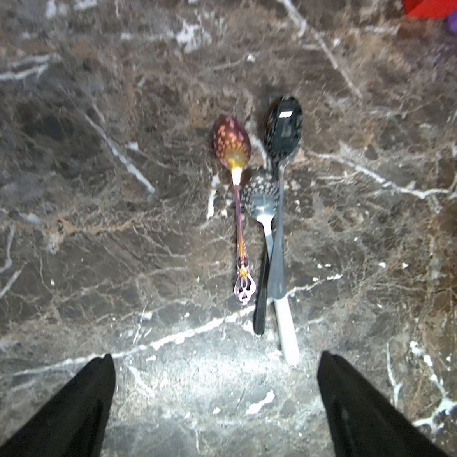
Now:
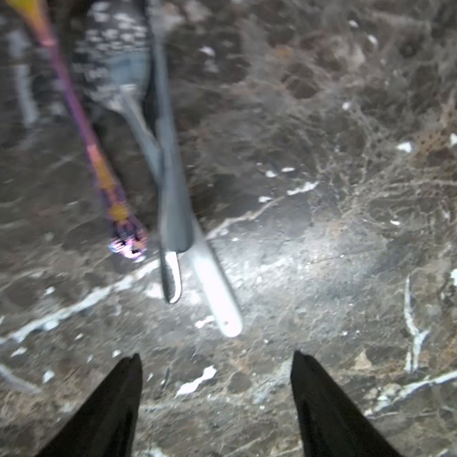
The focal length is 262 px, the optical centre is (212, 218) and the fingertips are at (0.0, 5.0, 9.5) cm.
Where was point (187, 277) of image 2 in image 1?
[268, 320]
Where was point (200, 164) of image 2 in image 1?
[286, 254]
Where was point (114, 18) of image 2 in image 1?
[264, 181]
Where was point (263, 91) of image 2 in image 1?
[319, 224]
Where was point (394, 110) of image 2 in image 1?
[376, 245]
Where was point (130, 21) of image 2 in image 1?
[270, 184]
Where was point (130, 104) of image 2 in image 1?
[261, 218]
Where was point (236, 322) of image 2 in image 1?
[296, 354]
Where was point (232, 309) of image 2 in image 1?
[294, 345]
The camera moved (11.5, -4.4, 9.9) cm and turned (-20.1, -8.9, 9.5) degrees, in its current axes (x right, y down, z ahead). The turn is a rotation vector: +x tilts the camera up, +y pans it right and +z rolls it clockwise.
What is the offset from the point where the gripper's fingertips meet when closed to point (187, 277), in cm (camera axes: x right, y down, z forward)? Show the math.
In image 1: (268, 320)
Lens distortion: small
Corrected for the turn = (268, 320) rotated by (20.1, 8.9, -9.5) degrees = (316, 212)
Parallax in x = 316 - 187 = 129 px
Pixels from centre = 316 - 212 = 104 px
Depth = (focal length × move right - pixels from centre × move ahead) / parallax = (262 × 11.5 - 104 × 9.9) / 129 = (3013 - 1029.6) / 129 = 1983.4 / 129 = 15.4 cm
Right of the camera ≈ -1.5 cm
Down from the camera ≈ 3.2 cm
Offset = (right, down, depth) - fingertips = (-1.5, 3.2, 15.4) - (0.0, 5.0, 9.5) = (-1.5, -1.8, 5.9) cm
Between the fingers? no
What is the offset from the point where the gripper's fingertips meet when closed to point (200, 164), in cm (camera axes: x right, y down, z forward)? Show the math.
In image 1: (286, 254)
Lens distortion: small
Corrected for the turn = (286, 254) rotated by (20.1, 8.9, -9.5) degrees = (332, 143)
Parallax in x = 332 - 200 = 132 px
Pixels from centre = 332 - 212 = 120 px
Depth = (focal length × move right - pixels from centre × move ahead) / parallax = (262 × 11.5 - 120 × 9.9) / 132 = (3013 - 1188) / 132 = 1825 / 132 = 13.8 cm
Right of the camera = (x - centre x) × depth / focal length = (200 - 212) × 13.8 / 262 = -0.6 cm
Down from the camera = (y - centre y) × depth / focal length = (164 - 218) × 13.8 / 262 = -2.8 cm
Offset = (right, down, depth) - fingertips = (-0.6, -2.8, 13.8) - (0.0, 5.0, 9.5) = (-0.6, -7.8, 4.3) cm
Between the fingers? no
